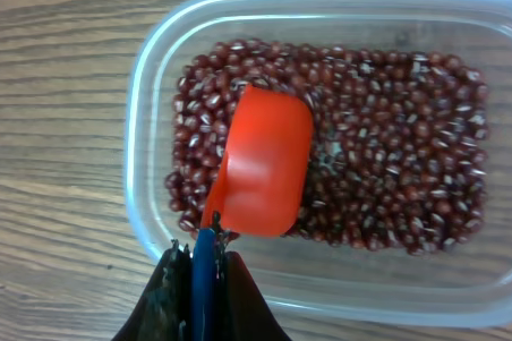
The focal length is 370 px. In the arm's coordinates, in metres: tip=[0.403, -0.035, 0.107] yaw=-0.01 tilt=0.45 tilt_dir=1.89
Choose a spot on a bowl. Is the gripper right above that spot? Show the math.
Bowl: at (477, 286)
Spot straight below the gripper: (232, 224)
Error right in the picture ≈ 0.119 m
Error up in the picture ≈ -0.042 m
Picture right, in the arm's axes = (cos(yaw), sin(yaw)) = (cos(-0.01), sin(-0.01)) = (1.000, -0.010)
Picture up, in the arm's axes = (-sin(yaw), cos(yaw)) = (0.010, 1.000)
Move = error right · picture right + error up · picture up = 0.119 · (1.000, -0.010) + (-0.042) · (0.010, 1.000) = (0.119, -0.043) m
Target = tip + move = (0.403, -0.035) + (0.119, -0.043) = (0.522, -0.078) m
Distance to move = √(0.119² + (-0.043)²) = 0.127 m
Lined up (within 0.02 m)? 0.127 ≥ 0.02, so no
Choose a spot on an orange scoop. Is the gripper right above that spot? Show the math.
Orange scoop: at (255, 195)
Spot straight below the gripper: (232, 224)
Error right in the picture ≈ 0.009 m
Error up in the picture ≈ 0.011 m
Picture right, in the arm's axes = (cos(yaw), sin(yaw)) = (cos(-0.01), sin(-0.01)) = (1.000, -0.010)
Picture up, in the arm's axes = (-sin(yaw), cos(yaw)) = (0.010, 1.000)
Move = error right · picture right + error up · picture up = 0.009 · (1.000, -0.010) + 0.011 · (0.010, 1.000) = (0.009, 0.011) m
Target = tip + move = (0.403, -0.035) + (0.009, 0.011) = (0.412, -0.024) m
Distance to move = √(0.009² + 0.011²) = 0.014 m
Lined up (within 0.02 m)? 0.014 < 0.02, so yes
